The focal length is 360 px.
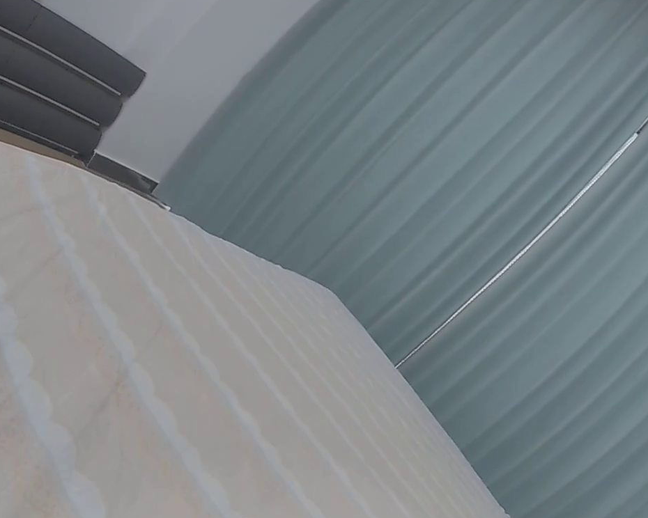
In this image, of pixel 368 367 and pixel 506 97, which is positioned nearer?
pixel 368 367

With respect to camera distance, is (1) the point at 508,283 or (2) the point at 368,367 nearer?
(2) the point at 368,367

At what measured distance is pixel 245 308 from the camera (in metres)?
0.45

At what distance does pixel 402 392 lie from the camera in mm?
848

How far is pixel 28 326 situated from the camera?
0.16 meters

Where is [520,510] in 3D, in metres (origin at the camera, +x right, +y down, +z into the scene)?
(0.792, 0.884, 1.083)

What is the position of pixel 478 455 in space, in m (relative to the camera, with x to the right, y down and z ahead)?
(0.608, 0.696, 1.188)

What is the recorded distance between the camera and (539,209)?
1.34 meters

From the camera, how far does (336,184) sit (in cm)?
164.2

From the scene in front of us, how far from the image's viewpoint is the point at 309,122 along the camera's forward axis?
1.76 m

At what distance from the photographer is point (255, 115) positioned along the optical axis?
1891 millimetres

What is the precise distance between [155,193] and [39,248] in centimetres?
198.1

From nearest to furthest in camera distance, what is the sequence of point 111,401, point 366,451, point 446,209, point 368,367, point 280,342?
point 111,401 → point 366,451 → point 280,342 → point 368,367 → point 446,209

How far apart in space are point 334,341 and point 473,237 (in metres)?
0.93

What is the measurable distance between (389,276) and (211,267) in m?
1.07

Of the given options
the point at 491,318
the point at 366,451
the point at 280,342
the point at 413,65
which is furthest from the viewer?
the point at 413,65

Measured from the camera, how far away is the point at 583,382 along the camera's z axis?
1148 millimetres

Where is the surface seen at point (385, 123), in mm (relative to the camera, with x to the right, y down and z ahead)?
(276, -601, 1626)

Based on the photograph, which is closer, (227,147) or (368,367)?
(368,367)

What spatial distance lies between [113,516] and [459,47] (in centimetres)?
195.1

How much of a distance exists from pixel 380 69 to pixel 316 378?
64.57 inches

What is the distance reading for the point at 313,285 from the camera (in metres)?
1.02

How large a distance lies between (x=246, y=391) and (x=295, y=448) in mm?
65
